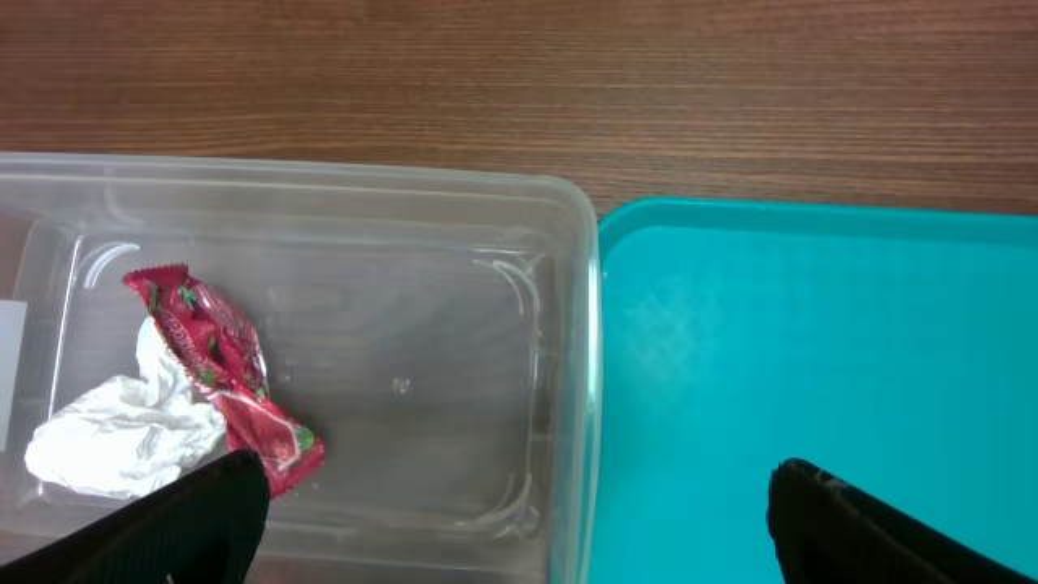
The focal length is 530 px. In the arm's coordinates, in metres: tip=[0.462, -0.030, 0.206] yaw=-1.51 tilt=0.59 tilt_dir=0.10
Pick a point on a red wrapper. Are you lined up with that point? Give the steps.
Red wrapper: at (203, 323)
Where the gripper would land: (528, 402)
Gap right in the picture ~ -0.168 m
Gap up in the picture ~ 0.039 m
Picture right, in the arm's axes = (cos(yaw), sin(yaw)) = (cos(-1.51), sin(-1.51)) = (0.061, -0.998)
Picture up, in the arm's axes = (-sin(yaw), cos(yaw)) = (0.998, 0.061)
Move = gap right * picture right + gap up * picture up = -0.168 * (0.061, -0.998) + 0.039 * (0.998, 0.061) = (0.029, 0.170) m
Target = tip + move = (0.462, -0.030) + (0.029, 0.170) = (0.491, 0.140) m
Length of the move = sqrt(0.029**2 + 0.170**2) = 0.172 m
Lined up (within 0.02 m)? 0.172 >= 0.02, so no
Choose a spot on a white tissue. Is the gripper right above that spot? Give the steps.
White tissue: at (114, 446)
Where the gripper would land: (528, 402)
Gap right in the picture ~ -0.197 m
Gap up in the picture ~ -0.021 m
Picture right, in the arm's axes = (cos(yaw), sin(yaw)) = (cos(-1.51), sin(-1.51)) = (0.061, -0.998)
Picture up, in the arm's axes = (-sin(yaw), cos(yaw)) = (0.998, 0.061)
Move = gap right * picture right + gap up * picture up = -0.197 * (0.061, -0.998) + (-0.021) * (0.998, 0.061) = (-0.033, 0.195) m
Target = tip + move = (0.462, -0.030) + (-0.033, 0.195) = (0.429, 0.165) m
Length of the move = sqrt((-0.033)**2 + 0.195**2) = 0.198 m
Lined up (within 0.02 m)? 0.198 >= 0.02, so no
